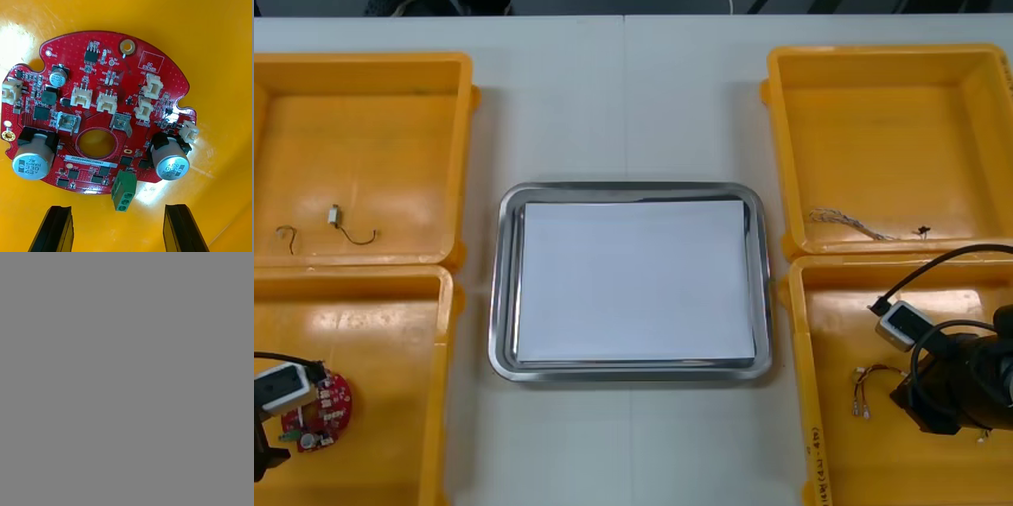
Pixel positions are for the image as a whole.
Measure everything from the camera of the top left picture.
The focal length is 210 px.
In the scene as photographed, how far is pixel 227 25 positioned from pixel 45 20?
0.085 m

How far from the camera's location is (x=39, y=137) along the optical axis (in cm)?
9.3

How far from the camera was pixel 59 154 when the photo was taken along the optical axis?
0.106 meters

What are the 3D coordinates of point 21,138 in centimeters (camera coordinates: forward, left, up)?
(8.9, 4.5, -0.5)

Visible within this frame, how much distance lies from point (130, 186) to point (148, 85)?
5.4 cm

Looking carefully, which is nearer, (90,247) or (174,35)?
(174,35)

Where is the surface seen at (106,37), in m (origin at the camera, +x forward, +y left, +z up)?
(0.078, 0.008, 0.034)

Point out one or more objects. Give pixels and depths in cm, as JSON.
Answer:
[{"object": "round red circuit board", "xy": [99, 115], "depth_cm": 9.6}]

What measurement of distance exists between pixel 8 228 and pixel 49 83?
10.4 centimetres

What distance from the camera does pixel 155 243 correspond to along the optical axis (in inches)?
6.05

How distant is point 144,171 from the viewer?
119 mm

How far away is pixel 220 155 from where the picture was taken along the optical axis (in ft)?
0.422

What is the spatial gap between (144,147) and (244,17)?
8.0cm

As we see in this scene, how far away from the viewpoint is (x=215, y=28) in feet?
0.319

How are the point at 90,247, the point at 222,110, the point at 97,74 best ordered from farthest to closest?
the point at 90,247, the point at 222,110, the point at 97,74

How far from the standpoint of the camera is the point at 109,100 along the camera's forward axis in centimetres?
8.6

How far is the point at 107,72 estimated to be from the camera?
0.085m

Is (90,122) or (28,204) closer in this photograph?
(90,122)
